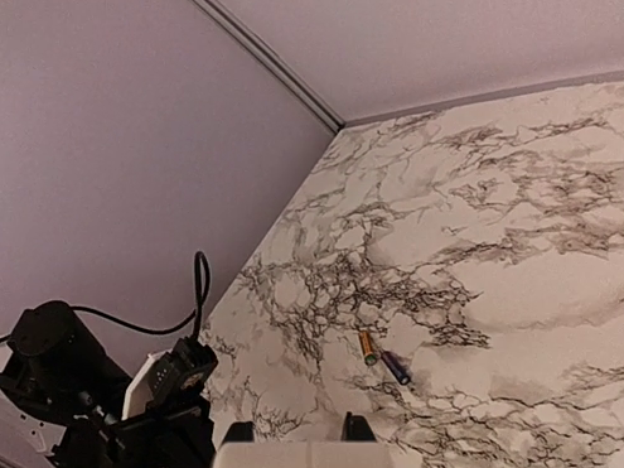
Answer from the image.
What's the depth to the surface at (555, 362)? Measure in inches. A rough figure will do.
11
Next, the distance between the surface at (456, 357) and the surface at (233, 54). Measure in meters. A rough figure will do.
0.74
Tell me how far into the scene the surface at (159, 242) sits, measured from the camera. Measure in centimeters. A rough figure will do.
79
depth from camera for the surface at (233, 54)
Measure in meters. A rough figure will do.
0.84
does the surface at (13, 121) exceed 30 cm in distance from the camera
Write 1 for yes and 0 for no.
1
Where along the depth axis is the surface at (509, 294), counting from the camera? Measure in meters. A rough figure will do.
0.35
